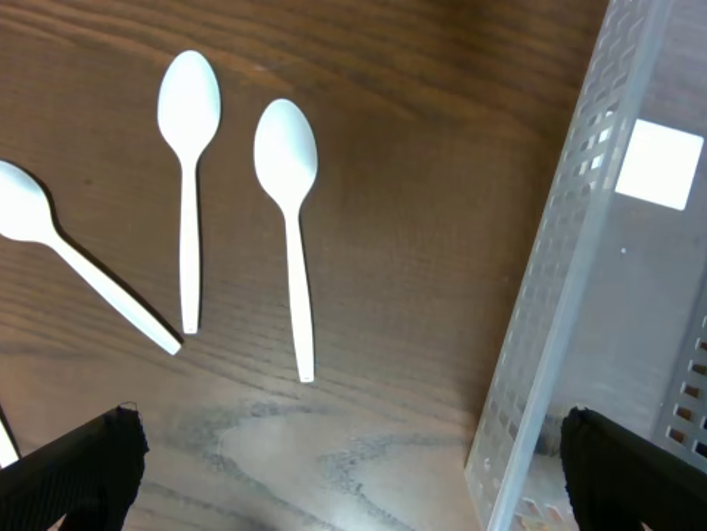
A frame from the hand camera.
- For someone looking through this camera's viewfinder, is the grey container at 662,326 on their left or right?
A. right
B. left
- A.
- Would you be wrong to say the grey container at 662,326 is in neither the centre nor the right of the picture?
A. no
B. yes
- B.
